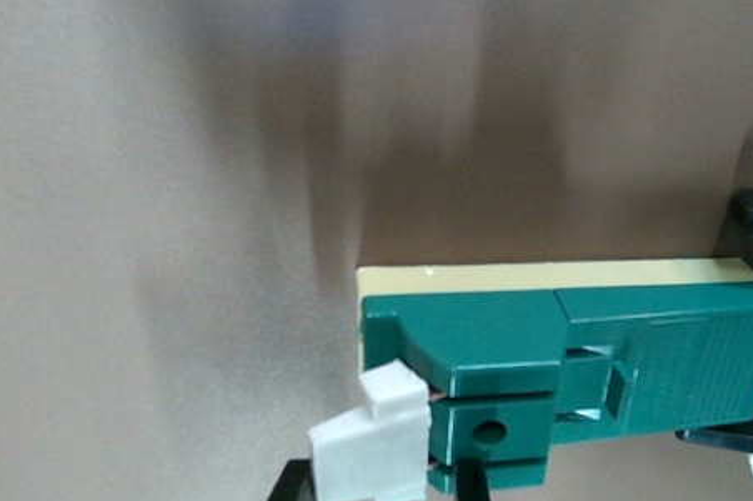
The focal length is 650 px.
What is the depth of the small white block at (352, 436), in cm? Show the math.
Real size ≈ 2.7 cm
Opposite edges: (309, 436), (427, 436)
Size in pixels = 427 - 309 = 118 px
Depth = focal length * real size / size in pixels = 650 * 2.7 / 118 = 14.9 cm
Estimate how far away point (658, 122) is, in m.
0.174
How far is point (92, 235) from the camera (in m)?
0.163
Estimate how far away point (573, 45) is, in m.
0.160
